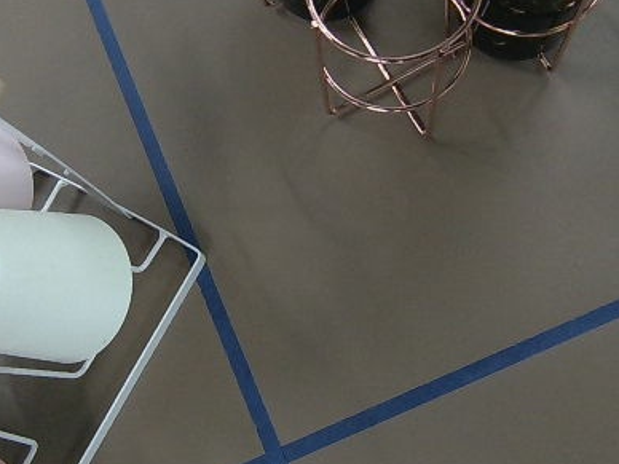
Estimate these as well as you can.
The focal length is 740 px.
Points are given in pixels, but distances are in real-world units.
The point at 466,163 and the point at 367,426 are 170 millimetres apart.
Compared with the point at 74,340, the point at 265,434 is farther from the lens by 87 millimetres.
The point at 466,163 is at a depth of 460 millimetres.
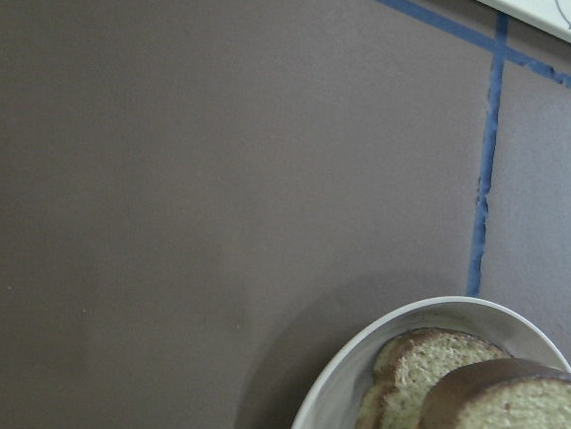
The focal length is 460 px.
The point at 567,59 and the point at 463,4 are 94 millimetres apart.
Compared with the point at 6,374, the point at 165,73 is farther from the lens by 35 millimetres.
The point at 80,365 is at a depth of 189 millimetres.
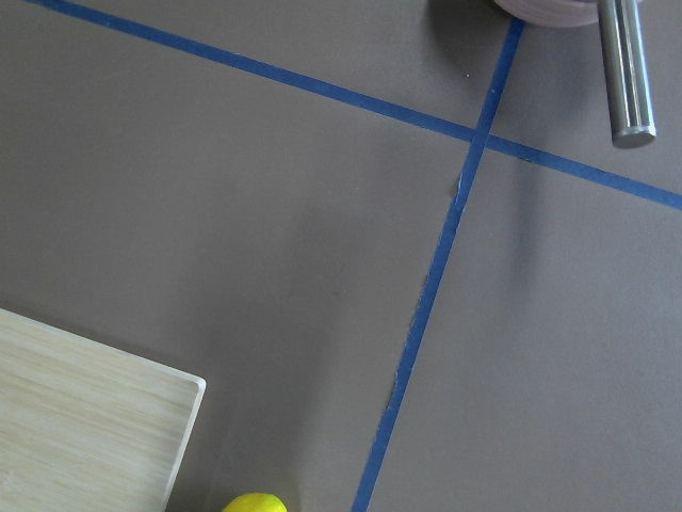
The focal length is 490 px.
The point at 499,233 and the point at 645,18 are 198 millimetres apart.
The point at 499,233 is at a depth of 358 millimetres.
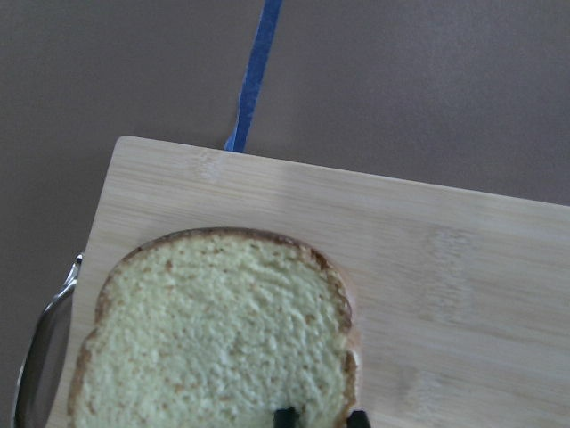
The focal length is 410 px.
The point at 129,325 and the point at 17,376 are 100 millimetres apart.
The point at 129,325 is at a depth of 164 millimetres.
